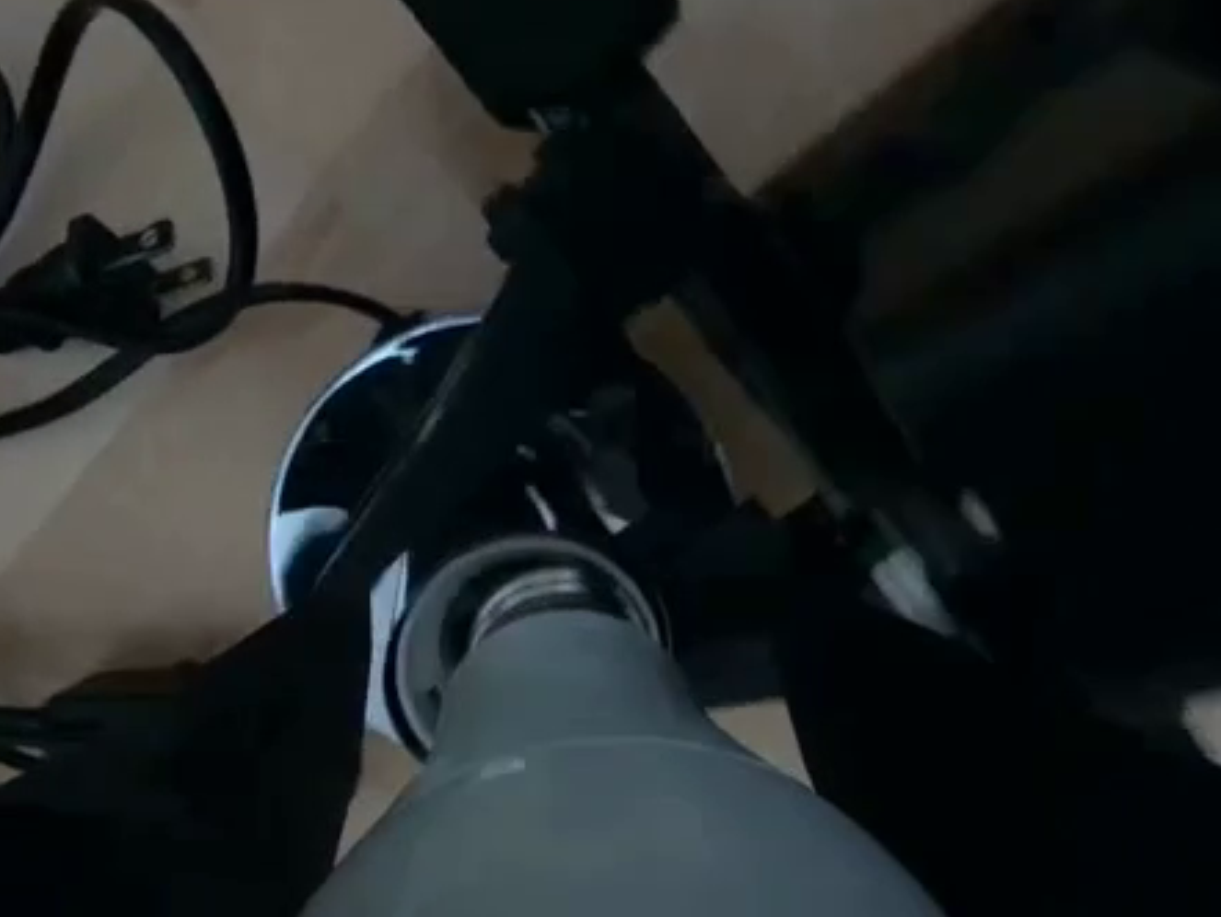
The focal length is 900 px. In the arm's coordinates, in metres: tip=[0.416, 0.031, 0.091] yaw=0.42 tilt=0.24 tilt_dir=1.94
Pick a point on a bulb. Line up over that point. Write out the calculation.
Bulb: at (606, 783)
Where the gripper would land: (571, 609)
Offset right in the image ≈ -0.003 m
Offset up in the image ≈ 0.001 m
Image right, in the arm's axes = (cos(yaw), sin(yaw)) = (cos(0.42), sin(0.42)) = (0.913, 0.408)
Image up, in the arm's axes = (-sin(yaw), cos(yaw)) = (-0.408, 0.913)
Move = offset right × image right + offset up × image up = -0.003 × (0.913, 0.408) + 0.001 × (-0.408, 0.913) = (-0.003, 0.000) m
New position = tip + move = (0.416, 0.031) + (-0.003, 0.000) = (0.413, 0.031) m
Length of the move = √((-0.003)² + 0.000²) = 0.003 m
Already lined up (within 0.02 m)? 0.003 < 0.02, so yes
